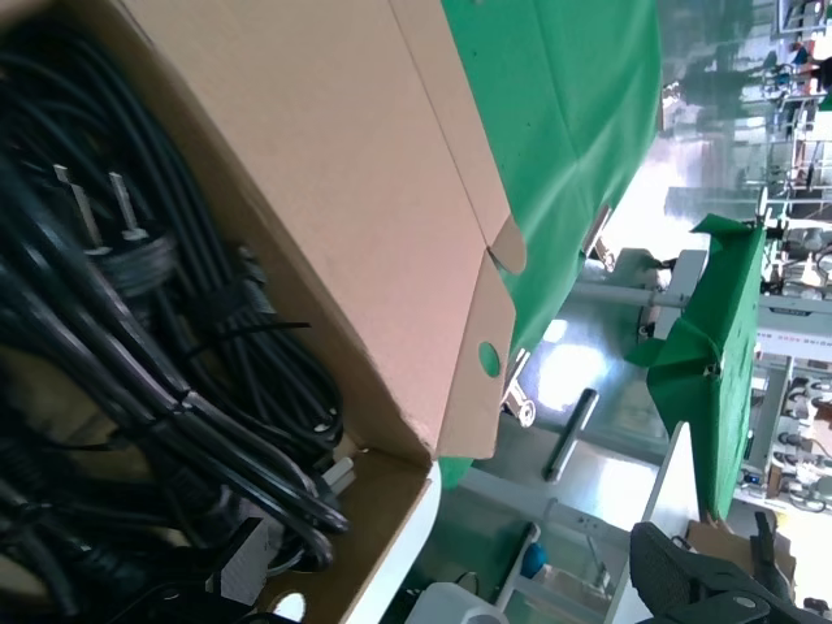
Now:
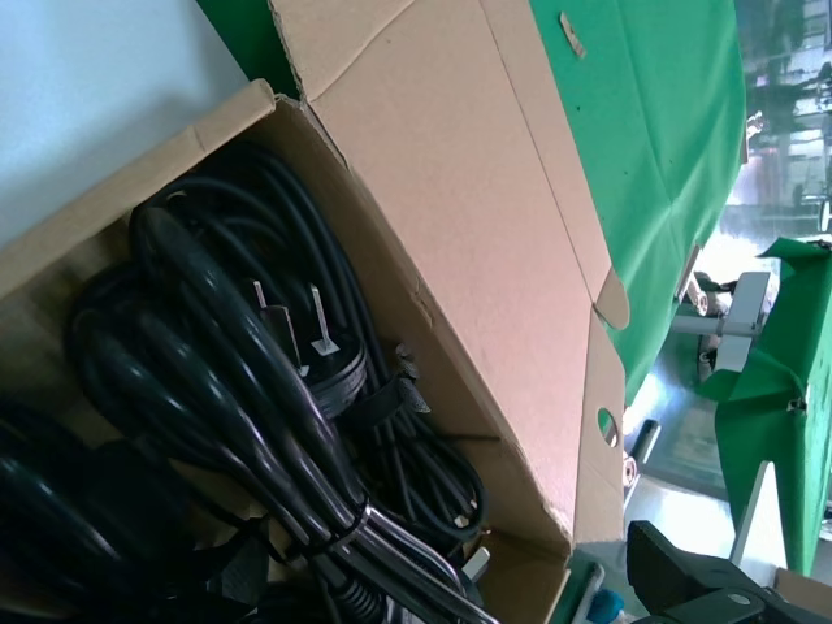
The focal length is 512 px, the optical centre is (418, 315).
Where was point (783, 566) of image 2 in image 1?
[695, 518]
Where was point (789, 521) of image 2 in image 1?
[704, 480]
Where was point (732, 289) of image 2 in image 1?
[672, 266]
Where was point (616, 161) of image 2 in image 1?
[518, 111]
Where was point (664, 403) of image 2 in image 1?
[604, 373]
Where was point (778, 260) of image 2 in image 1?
[707, 236]
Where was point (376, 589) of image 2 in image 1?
[209, 476]
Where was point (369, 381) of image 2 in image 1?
[207, 277]
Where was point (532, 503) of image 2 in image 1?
[391, 414]
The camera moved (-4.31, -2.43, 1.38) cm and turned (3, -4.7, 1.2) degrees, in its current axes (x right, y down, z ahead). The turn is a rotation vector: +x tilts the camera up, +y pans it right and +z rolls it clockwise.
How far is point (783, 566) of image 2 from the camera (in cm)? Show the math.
Match in image 1: (695, 518)
Lens distortion: small
With the camera's turn undone = (695, 518) rotated by (-3, 4.7, -1.2) degrees = (764, 554)
Disparity in x = 764 - 783 = -19 px
Pixels from centre = 764 - 418 = 346 px
Depth = (focal length * move right - pixels from centre * move ahead) / disparity = (512 * (-4.31) - 346 * 1.38) / (-19) = (-2206.72 - 477.48) / (-19) = -2684.2 / (-19) = 141.3 cm
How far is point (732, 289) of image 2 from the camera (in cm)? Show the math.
Match in image 1: (672, 266)
Lens distortion: small
With the camera's turn undone = (672, 266) rotated by (-3, 4.7, -1.2) degrees = (725, 285)
Disparity in x = 725 - 732 = -7 px, too small to triangulate
Depth by eye ~ 324.9 cm
